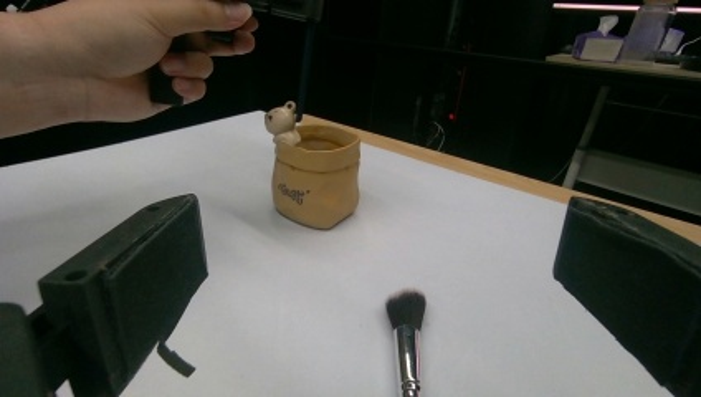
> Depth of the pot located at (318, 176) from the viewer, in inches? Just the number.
12.0
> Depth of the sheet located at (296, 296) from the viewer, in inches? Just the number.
10.0
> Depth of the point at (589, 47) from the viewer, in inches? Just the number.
39.7
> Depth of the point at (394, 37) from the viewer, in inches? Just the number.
56.2
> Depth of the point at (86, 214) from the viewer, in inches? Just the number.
13.4
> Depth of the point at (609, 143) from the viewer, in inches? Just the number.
54.9
